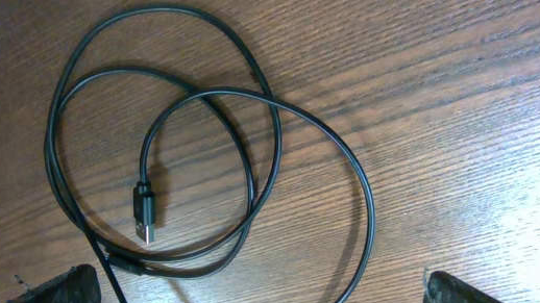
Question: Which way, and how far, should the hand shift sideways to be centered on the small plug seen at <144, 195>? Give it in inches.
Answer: Left 2.5 inches.

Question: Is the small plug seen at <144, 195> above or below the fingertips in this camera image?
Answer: Above.

